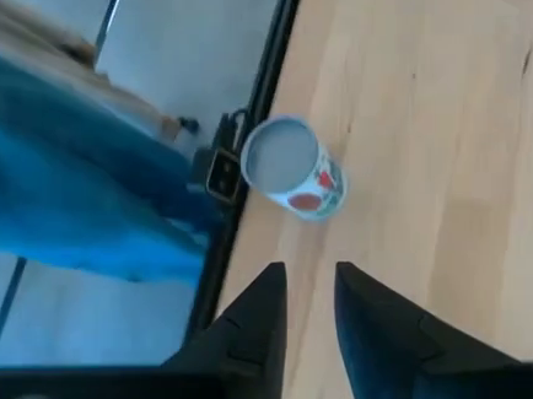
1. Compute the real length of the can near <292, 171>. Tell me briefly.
Estimated 10.4 centimetres.
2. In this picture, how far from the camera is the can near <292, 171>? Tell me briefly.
It's roughly 30.8 centimetres from the lens.
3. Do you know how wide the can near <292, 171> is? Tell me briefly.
Roughly 5.7 centimetres.
